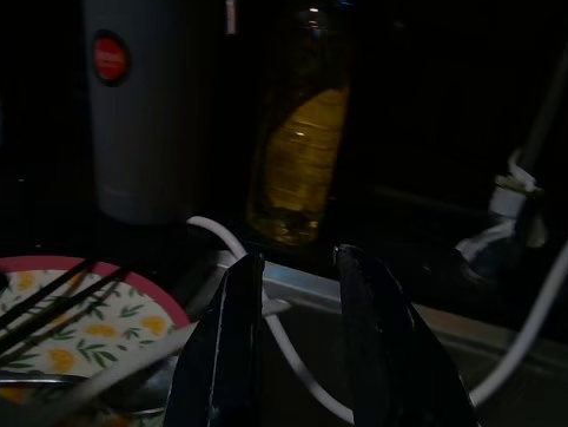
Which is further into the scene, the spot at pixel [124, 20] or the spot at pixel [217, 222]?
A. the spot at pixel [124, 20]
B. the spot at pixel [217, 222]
B.
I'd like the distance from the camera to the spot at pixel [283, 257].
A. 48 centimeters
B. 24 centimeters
A.
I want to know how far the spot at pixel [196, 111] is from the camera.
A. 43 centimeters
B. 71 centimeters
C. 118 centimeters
A.
